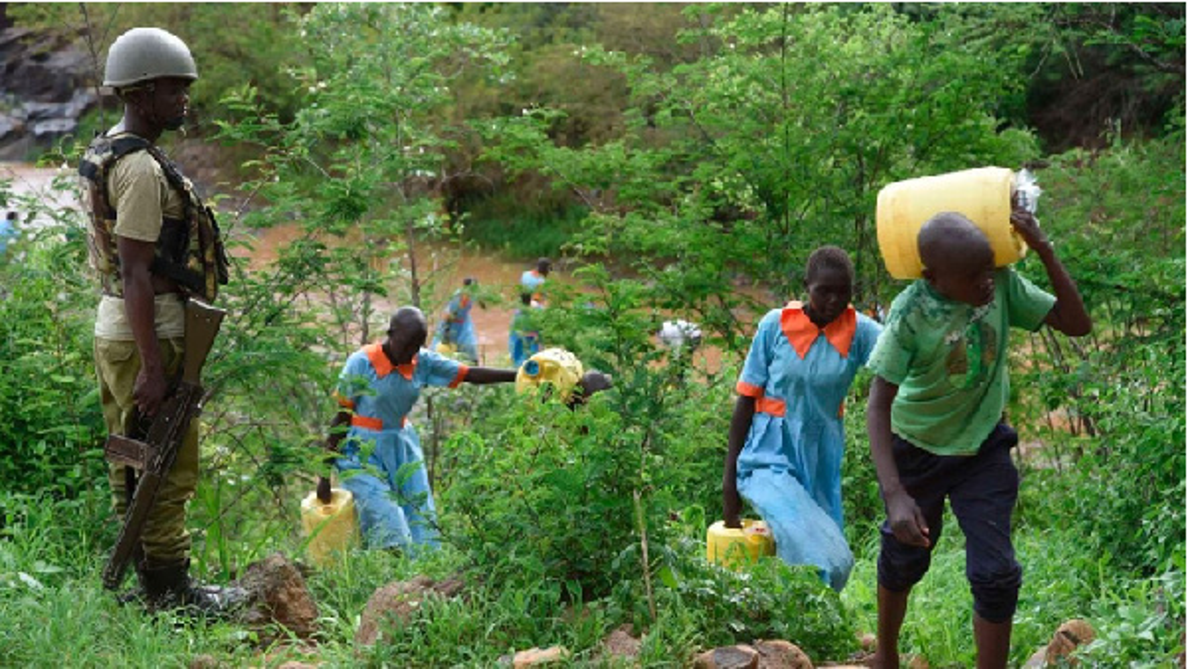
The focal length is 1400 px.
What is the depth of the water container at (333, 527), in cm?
663.7
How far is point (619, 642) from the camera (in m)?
3.906
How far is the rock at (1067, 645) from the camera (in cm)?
390.8
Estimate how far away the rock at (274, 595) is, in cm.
493.0
